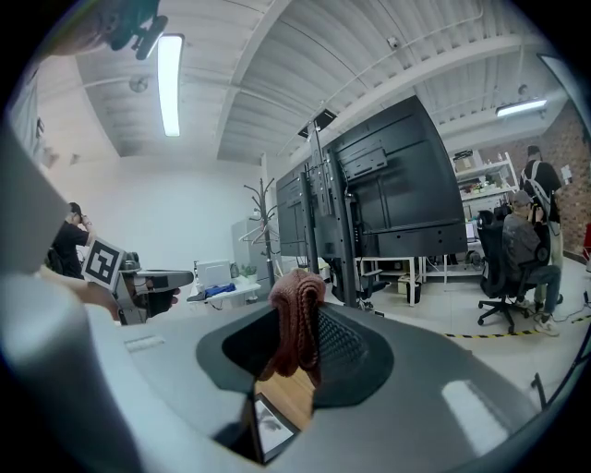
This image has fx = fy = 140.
Question: I want to know how far the spot at <332, 212> is from the camera. (Unit: meters)
Answer: Around 0.65 m.

Question: I want to know how far the spot at <188, 179> is from the camera. (Unit: meters)
Answer: Around 1.84 m.

Question: I want to know how far the spot at <225, 226> is from the camera. (Unit: meters)
Answer: Around 2.12 m.

Question: I want to know how far the spot at <178, 151> is from the camera. (Unit: meters)
Answer: Around 1.74 m.

Question: I want to know how far the spot at <314, 176> is from the camera. (Unit: meters)
Answer: Around 0.72 m.

